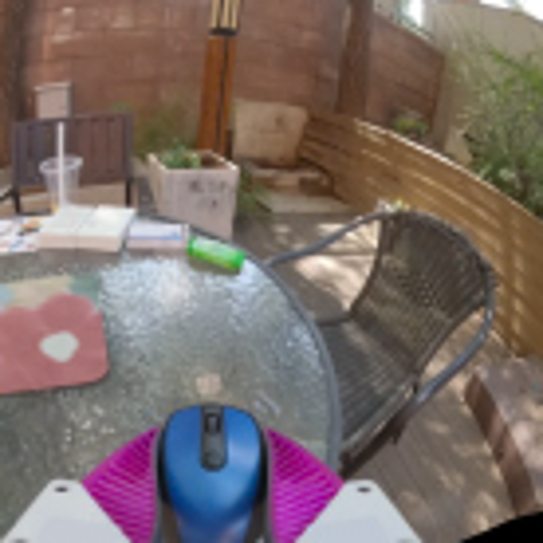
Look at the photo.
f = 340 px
The spot at pixel (470, 202) appears at a camera distance of 2.1 m.
The spot at pixel (245, 64) sits 3.2 m from the camera.
Of the spot at pixel (37, 147) and the spot at pixel (328, 214), the one nearer the lens is the spot at pixel (37, 147).
The scene depth at the spot at pixel (403, 383) is 0.9 m.
